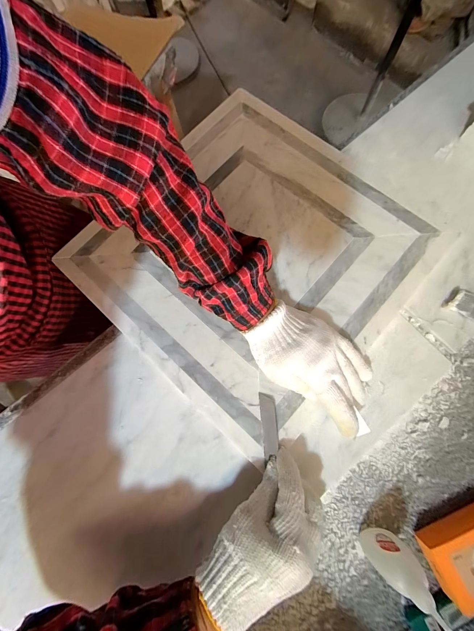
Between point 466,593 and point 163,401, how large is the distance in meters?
0.359

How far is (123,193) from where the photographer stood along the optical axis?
6.81 inches

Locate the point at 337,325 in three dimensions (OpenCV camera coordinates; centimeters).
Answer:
(12.5, 1.2, 31.1)

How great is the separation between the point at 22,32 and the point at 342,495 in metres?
0.451

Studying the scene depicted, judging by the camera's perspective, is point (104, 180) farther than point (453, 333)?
No

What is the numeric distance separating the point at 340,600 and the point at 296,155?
55.7 centimetres

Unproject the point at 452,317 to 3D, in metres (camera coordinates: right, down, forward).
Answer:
(0.272, 0.003, 0.314)

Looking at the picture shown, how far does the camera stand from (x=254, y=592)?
0.195 meters

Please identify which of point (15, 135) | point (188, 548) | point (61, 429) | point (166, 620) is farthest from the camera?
point (61, 429)

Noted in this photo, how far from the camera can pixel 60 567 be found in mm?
273

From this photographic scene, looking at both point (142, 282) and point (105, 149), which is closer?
point (105, 149)

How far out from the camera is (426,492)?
11.34 inches

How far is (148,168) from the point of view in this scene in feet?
0.575

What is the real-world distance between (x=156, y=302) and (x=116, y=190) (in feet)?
0.574

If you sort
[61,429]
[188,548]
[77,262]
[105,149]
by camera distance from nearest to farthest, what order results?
[105,149] → [188,548] → [61,429] → [77,262]

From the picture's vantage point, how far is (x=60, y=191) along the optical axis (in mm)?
163

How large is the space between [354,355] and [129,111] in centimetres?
29.7

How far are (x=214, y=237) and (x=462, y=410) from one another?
35.7 centimetres

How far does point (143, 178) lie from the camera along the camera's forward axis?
17.6cm

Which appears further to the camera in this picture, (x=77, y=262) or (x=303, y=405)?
(x=77, y=262)

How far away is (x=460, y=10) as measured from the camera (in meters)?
1.253

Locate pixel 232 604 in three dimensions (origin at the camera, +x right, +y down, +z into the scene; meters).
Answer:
(-0.004, 0.225, 0.193)

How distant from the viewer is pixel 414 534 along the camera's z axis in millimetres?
279
